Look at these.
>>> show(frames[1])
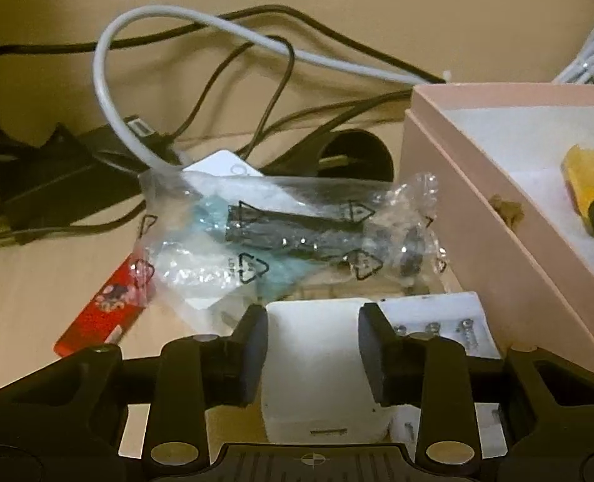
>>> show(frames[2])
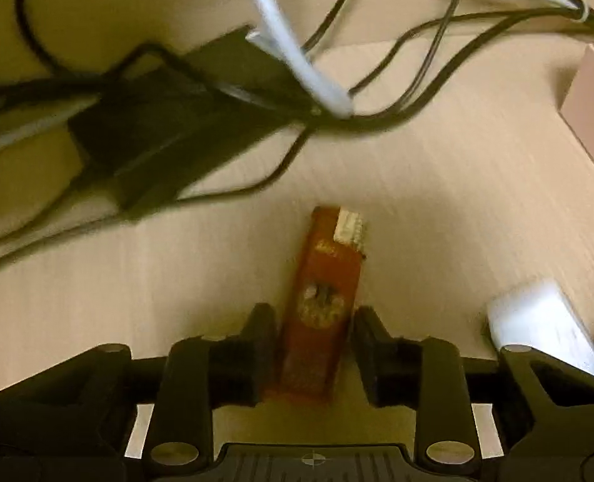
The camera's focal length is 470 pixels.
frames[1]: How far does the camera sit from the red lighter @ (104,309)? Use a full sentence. Along the camera's viewing axis, the red lighter @ (104,309) is 0.200 m out.
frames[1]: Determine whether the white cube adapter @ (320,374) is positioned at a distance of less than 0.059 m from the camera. No.
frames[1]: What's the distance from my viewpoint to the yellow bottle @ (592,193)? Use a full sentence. The yellow bottle @ (592,193) sits 0.241 m from the camera.
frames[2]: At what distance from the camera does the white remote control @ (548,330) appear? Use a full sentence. The white remote control @ (548,330) has a depth from the camera of 0.145 m.
